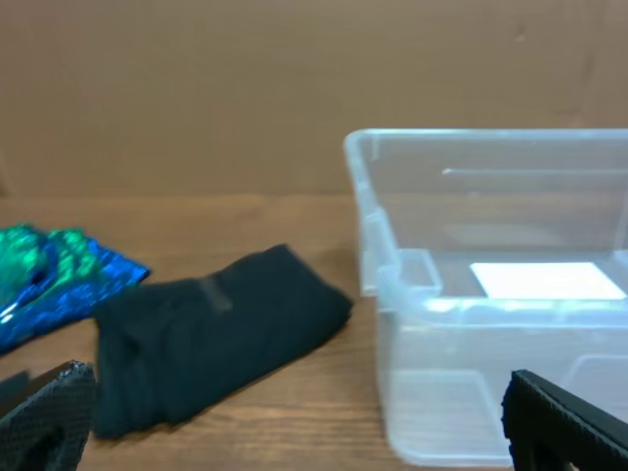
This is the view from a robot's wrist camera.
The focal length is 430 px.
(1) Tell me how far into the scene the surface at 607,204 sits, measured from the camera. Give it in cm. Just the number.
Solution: 44.6
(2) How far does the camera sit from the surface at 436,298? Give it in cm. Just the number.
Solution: 19.1
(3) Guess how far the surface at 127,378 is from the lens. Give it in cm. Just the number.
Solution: 28.2
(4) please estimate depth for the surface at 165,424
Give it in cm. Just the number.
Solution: 28.3
